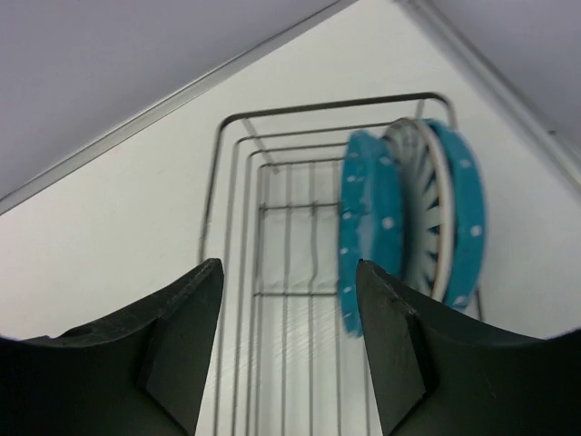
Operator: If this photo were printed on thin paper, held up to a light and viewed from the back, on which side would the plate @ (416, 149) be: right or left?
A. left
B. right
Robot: A
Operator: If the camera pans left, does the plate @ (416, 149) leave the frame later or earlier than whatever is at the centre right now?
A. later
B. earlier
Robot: B
